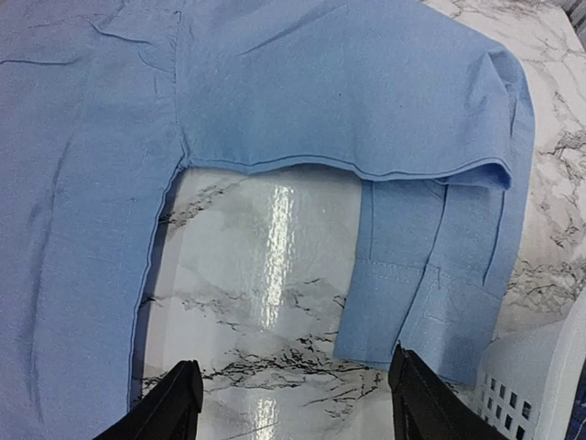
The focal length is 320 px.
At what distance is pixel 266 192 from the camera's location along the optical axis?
0.181m

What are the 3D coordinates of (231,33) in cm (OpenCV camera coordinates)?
(-4.1, -14.0, 21.0)

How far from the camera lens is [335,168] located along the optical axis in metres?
0.184

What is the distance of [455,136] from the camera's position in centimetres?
17.5

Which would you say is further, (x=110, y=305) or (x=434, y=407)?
(x=110, y=305)

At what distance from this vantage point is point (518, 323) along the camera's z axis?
0.157 metres

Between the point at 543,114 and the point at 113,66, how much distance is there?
1.163ft

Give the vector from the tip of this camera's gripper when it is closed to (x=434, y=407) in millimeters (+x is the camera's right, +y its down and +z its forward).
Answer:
(35, -6, -32)

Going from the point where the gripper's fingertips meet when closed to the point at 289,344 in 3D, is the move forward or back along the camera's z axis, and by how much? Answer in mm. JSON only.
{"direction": "forward", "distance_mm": 69}

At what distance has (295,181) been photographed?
0.599 feet

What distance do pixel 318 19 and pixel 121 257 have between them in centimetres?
22.0

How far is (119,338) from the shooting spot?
16.5 centimetres

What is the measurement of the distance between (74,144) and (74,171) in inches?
0.91

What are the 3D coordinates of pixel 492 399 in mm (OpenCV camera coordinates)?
(103, 90, 116)

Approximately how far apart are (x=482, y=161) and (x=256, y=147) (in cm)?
12.7

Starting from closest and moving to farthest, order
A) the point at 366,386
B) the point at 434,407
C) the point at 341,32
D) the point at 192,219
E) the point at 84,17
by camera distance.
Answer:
the point at 434,407
the point at 366,386
the point at 192,219
the point at 341,32
the point at 84,17

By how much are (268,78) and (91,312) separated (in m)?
0.193

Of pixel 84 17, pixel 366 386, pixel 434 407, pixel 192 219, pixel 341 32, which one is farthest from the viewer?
pixel 84 17

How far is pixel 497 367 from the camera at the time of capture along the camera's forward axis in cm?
12.1

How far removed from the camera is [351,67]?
0.199m

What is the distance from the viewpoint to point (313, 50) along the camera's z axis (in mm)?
203

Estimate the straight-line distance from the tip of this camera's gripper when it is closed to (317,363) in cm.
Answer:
7.3

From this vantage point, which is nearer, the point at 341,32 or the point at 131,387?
the point at 131,387

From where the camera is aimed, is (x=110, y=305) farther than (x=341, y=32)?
No

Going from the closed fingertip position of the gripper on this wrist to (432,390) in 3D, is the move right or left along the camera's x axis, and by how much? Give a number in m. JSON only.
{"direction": "right", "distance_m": 0.037}

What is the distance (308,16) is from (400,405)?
251 millimetres

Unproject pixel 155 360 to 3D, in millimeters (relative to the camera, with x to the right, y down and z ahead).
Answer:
(-77, 84, 162)
